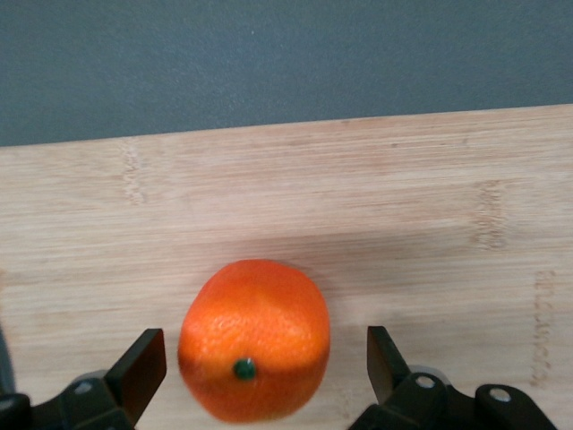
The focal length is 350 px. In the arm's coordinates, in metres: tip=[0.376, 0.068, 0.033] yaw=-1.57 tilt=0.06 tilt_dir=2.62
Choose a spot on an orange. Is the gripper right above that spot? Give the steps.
Orange: pixel (255, 338)
Going straight down, the gripper lands at: (267, 350)
Offset right in the image ≈ -0.001 m
Offset up in the image ≈ 0.021 m
Image right, in the arm's axes = (cos(yaw), sin(yaw)) = (cos(-1.57), sin(-1.57)) = (0.001, -1.000)
Image up, in the arm's axes = (-sin(yaw), cos(yaw)) = (1.000, 0.001)
Move = offset right × image right + offset up × image up = -0.001 × (0.001, -1.000) + 0.021 × (1.000, 0.001) = (0.021, 0.001) m
New position = tip + move = (0.376, 0.068) + (0.021, 0.001) = (0.397, 0.069) m
Distance to move = √(0.021² + 0.001²) = 0.021 m
Lined up (within 0.02 m)? 0.021 ≥ 0.02, so no
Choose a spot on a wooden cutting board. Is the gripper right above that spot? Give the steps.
Wooden cutting board: pixel (428, 223)
Going straight down, the gripper lands at: (267, 350)
Offset right in the image ≈ 0.082 m
Offset up in the image ≈ 0.056 m
Image right, in the arm's axes = (cos(yaw), sin(yaw)) = (cos(-1.57), sin(-1.57)) = (0.001, -1.000)
Image up, in the arm's axes = (-sin(yaw), cos(yaw)) = (1.000, 0.001)
Move = offset right × image right + offset up × image up = 0.082 × (0.001, -1.000) + 0.056 × (1.000, 0.001) = (0.056, -0.082) m
New position = tip + move = (0.376, 0.068) + (0.056, -0.082) = (0.432, -0.014) m
Distance to move = √(0.056² + (-0.082)²) = 0.099 m
Lined up (within 0.02 m)? 0.099 ≥ 0.02, so no
